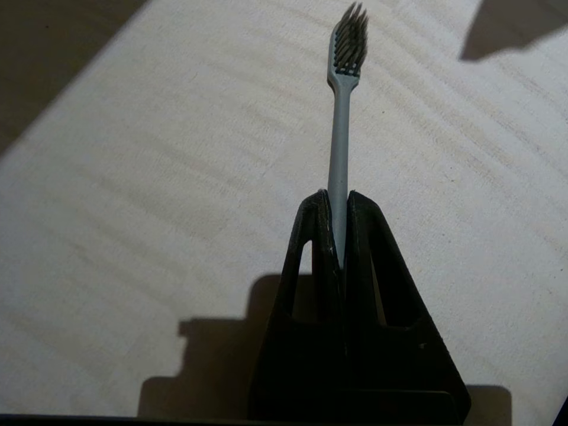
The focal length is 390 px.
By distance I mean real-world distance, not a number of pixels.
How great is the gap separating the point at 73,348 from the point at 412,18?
15.4cm

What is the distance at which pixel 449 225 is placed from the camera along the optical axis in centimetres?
12.3

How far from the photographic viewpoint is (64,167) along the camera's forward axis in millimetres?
130

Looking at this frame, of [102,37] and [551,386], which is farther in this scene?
[102,37]

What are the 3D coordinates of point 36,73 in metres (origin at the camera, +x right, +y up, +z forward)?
(-0.084, 0.048, 0.136)

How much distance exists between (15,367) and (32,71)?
9.7 centimetres

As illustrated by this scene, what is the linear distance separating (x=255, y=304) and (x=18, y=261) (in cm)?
7.6

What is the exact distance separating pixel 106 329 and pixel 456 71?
0.146m

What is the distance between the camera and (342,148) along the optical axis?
0.129 meters

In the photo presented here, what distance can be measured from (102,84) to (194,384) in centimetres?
10.3

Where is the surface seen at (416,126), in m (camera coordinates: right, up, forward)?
(0.046, 0.030, 0.132)

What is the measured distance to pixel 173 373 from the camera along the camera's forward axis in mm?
119

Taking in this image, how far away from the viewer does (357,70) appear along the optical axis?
13.2 centimetres

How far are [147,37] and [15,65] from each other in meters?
0.047

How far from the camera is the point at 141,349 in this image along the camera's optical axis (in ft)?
0.394

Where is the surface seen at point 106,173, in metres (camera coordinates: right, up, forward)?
(-0.057, 0.013, 0.129)

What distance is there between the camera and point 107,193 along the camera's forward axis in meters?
0.128

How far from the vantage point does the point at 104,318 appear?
0.399 ft

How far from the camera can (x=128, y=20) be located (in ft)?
0.450
